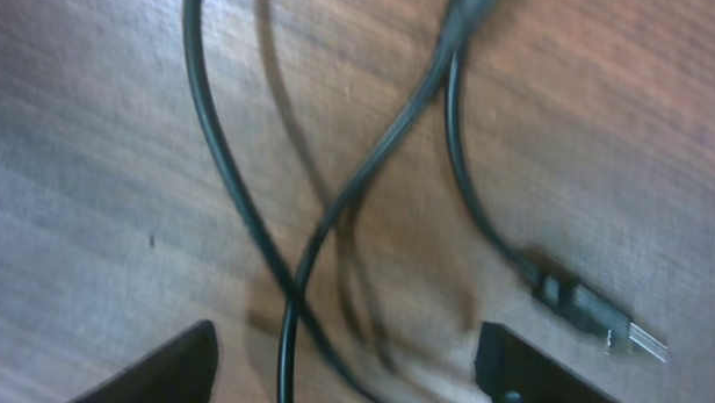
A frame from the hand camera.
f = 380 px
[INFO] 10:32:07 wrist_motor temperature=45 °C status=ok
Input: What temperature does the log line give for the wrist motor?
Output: The log line gives a wrist motor temperature of 45 °C.
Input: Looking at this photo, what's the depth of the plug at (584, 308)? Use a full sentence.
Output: Relative to the camera, the plug at (584, 308) sits at a depth of 4.0 in.
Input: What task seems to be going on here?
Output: The gripper seems to be getting ready to pick up or move a cable, though the exact goal isn't clear.
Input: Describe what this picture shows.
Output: Dark cables cross over a brown, wood-like surface, with a metal-tipped plug at the right and two dark gripper tips at the bottom edge.
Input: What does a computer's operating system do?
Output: It manages the computer's hardware and lets other programs run on it.
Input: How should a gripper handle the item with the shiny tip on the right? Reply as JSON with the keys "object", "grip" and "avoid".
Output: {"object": "plug", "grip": "hold it gently by its dark body", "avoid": "squeezing the metal tip or pulling hard on the cord"}
